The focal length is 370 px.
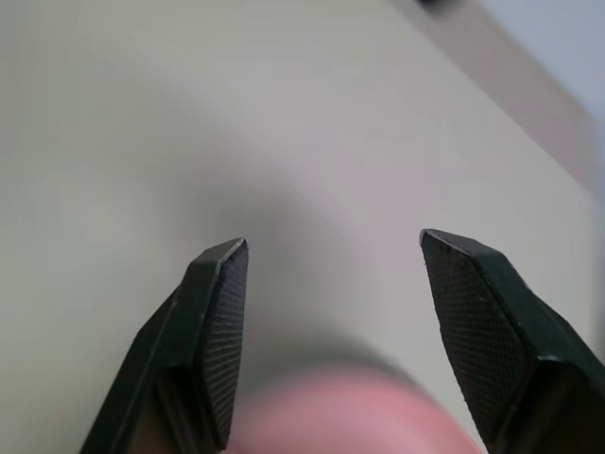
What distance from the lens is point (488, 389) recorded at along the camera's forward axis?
0.224 feet

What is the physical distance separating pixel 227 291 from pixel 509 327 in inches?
2.03

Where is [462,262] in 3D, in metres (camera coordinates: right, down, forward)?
(0.034, 0.007, 0.076)

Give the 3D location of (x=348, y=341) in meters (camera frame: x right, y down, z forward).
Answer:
(0.025, 0.056, 0.182)

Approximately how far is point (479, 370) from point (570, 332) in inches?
0.69

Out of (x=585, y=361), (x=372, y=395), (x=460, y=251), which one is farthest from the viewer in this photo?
(x=372, y=395)

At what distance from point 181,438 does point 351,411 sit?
13.0cm

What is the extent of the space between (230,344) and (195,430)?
1.7cm

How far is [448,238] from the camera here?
86 mm

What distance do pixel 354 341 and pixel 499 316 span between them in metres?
0.125

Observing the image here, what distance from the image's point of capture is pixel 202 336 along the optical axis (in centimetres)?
6.3

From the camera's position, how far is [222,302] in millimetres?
72

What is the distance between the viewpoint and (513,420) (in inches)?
2.46

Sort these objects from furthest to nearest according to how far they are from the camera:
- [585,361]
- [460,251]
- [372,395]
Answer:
[372,395] → [460,251] → [585,361]

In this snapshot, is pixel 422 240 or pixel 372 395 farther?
pixel 372 395

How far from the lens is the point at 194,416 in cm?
6.4

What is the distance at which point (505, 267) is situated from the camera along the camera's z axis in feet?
0.234

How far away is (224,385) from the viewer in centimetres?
7.2

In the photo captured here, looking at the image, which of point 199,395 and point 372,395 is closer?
point 199,395

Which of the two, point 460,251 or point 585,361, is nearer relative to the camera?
point 585,361

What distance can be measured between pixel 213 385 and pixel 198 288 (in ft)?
0.057

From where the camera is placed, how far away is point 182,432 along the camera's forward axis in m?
0.062

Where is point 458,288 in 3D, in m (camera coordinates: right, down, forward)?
(0.034, 0.013, 0.078)
